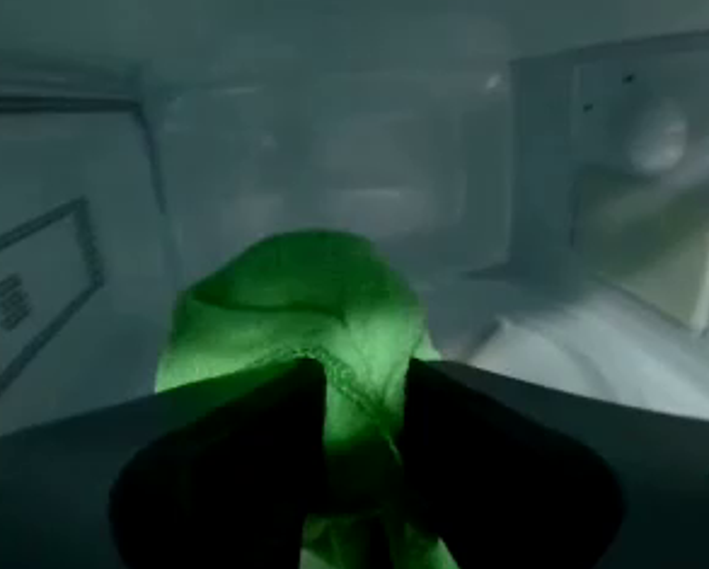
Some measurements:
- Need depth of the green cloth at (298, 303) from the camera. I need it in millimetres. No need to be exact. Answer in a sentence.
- The distance between the lens and the green cloth at (298, 303) is 104 mm.
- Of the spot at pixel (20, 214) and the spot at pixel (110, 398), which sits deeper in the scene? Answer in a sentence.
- Of the spot at pixel (20, 214) and the spot at pixel (110, 398), the one with the larger depth is the spot at pixel (110, 398).
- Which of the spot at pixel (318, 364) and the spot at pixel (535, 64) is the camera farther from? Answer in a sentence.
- Comparing the spot at pixel (318, 364) with the spot at pixel (535, 64), the object at greater depth is the spot at pixel (535, 64).
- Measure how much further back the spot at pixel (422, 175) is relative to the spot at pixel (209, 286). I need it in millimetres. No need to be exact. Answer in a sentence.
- The distance from the camera to the spot at pixel (422, 175) minus the distance to the spot at pixel (209, 286) comes out to 159 mm.
